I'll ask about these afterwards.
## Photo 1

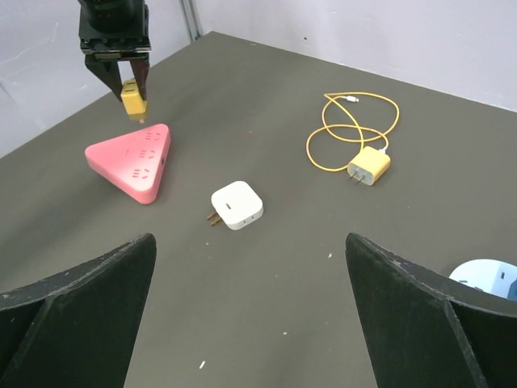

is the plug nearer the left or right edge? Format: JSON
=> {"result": "right"}
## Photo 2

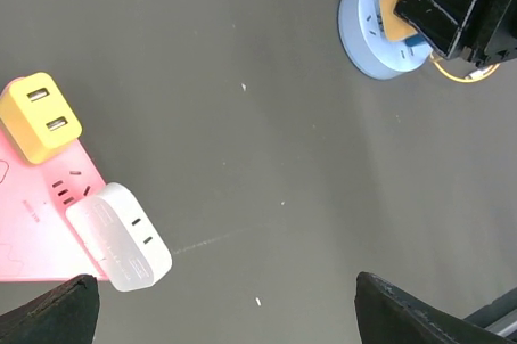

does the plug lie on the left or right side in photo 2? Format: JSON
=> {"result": "left"}
